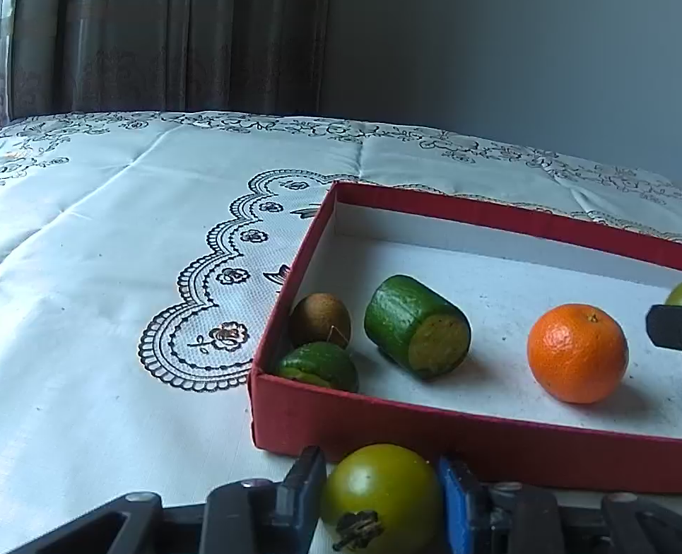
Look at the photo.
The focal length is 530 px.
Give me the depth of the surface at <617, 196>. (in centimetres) 50.3 centimetres
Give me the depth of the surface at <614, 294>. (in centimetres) 29.5 centimetres
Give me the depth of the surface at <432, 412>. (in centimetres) 14.8 centimetres
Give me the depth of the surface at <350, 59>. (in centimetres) 126.6 centimetres
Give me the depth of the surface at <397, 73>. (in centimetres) 122.8 centimetres
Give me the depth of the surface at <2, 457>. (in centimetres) 15.3 centimetres
